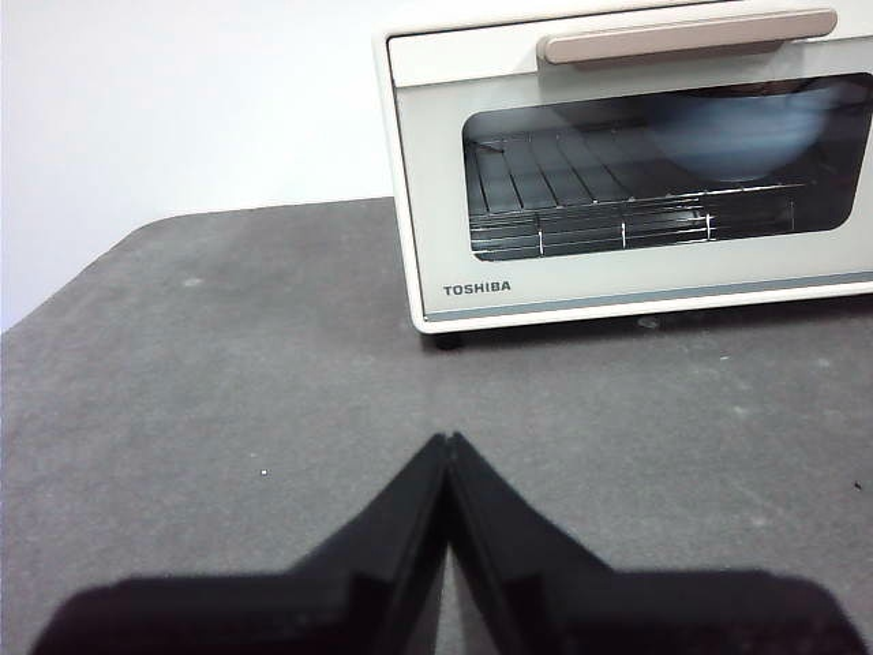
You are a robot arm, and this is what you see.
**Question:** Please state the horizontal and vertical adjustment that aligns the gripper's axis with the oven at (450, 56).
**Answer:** Aligning the claw with the oven at (450, 56) in the gripper's frame takes 0.1 centimetres to the right and 9.0 centimetres up.

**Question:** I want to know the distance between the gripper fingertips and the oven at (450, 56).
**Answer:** The fingertips are 25.6 centimetres from the oven at (450, 56).

